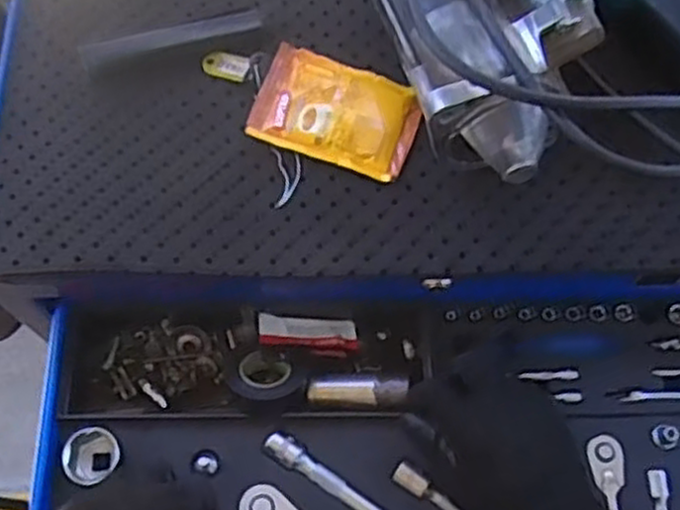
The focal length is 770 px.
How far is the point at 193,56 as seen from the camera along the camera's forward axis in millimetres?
611

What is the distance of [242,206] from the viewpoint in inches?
22.15

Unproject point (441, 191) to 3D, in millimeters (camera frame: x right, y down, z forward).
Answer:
(74, -46, 567)

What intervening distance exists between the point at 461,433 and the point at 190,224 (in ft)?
0.791

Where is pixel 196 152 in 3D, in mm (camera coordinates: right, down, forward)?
(-108, -77, 578)

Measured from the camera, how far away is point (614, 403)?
57.7cm

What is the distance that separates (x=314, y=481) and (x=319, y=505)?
1.7cm

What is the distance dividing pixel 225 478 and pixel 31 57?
370mm

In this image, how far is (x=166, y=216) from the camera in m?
0.554

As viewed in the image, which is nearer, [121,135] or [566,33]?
[566,33]

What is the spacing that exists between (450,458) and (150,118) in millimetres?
336

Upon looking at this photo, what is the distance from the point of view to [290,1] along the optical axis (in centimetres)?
63.9

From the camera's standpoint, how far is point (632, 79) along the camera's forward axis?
613 mm

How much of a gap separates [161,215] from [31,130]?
0.441 feet

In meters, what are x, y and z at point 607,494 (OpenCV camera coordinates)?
(0.191, 0.172, 0.554)

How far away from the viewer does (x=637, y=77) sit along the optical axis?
609 mm

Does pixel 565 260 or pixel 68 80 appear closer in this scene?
pixel 565 260

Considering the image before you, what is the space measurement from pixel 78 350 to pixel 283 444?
182 mm

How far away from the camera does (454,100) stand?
49.8cm

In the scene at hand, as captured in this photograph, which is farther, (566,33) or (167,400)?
(167,400)

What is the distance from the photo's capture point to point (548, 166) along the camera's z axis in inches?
22.77
